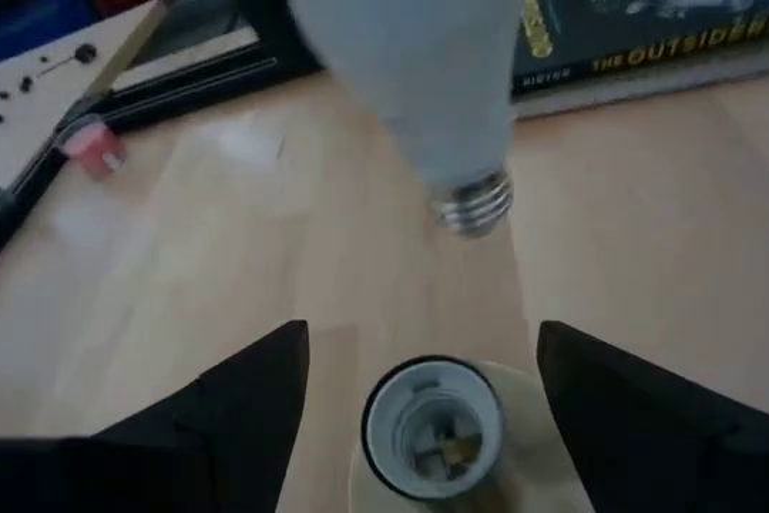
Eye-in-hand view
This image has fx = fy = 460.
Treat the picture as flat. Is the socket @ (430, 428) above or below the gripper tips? Below.
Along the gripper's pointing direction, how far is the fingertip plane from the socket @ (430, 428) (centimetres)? Around 1.4 centimetres.
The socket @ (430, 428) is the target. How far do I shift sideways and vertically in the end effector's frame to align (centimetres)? Right: 0.5 centimetres, then down: 3.7 centimetres.
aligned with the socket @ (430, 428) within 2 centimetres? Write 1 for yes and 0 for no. 0
